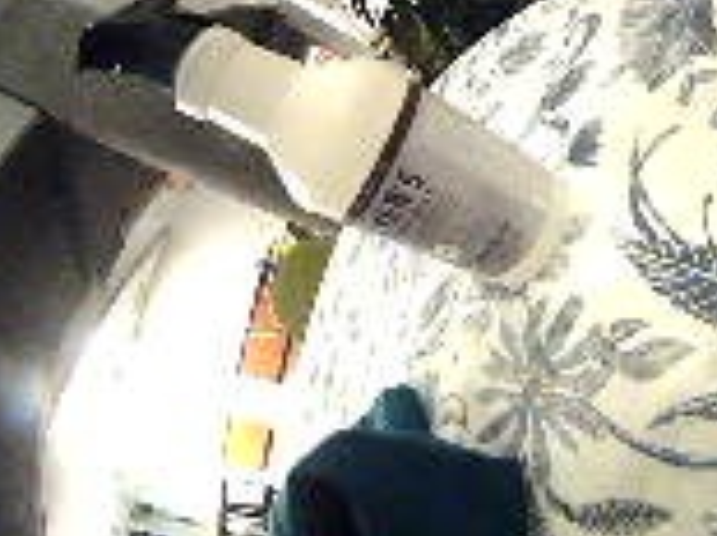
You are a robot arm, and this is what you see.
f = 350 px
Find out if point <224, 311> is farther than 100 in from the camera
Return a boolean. True
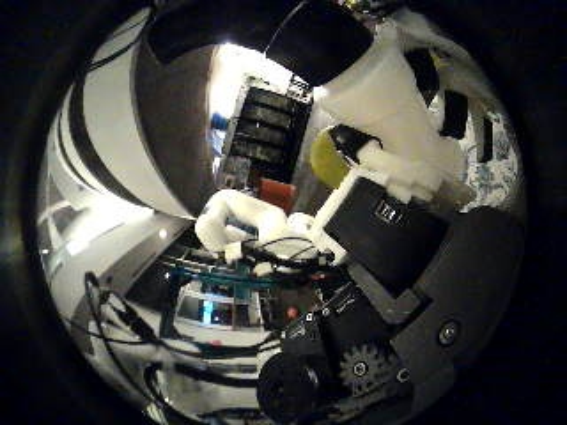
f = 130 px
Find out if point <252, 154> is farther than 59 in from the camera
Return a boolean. True
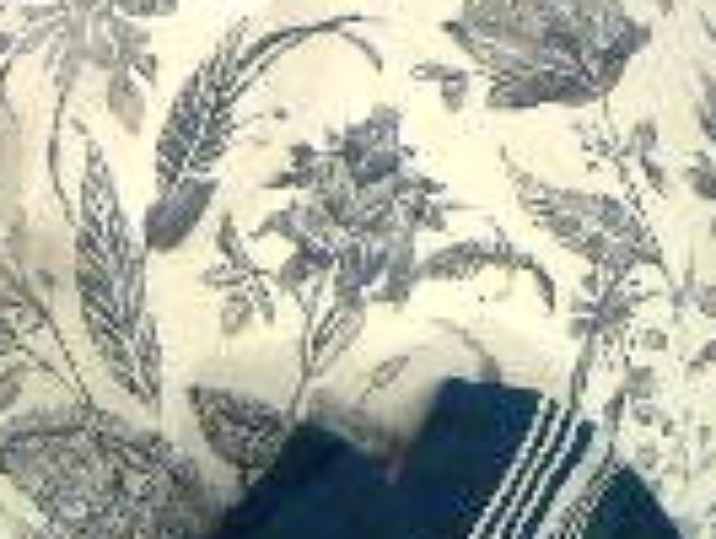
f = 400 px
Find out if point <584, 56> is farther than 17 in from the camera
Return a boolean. False
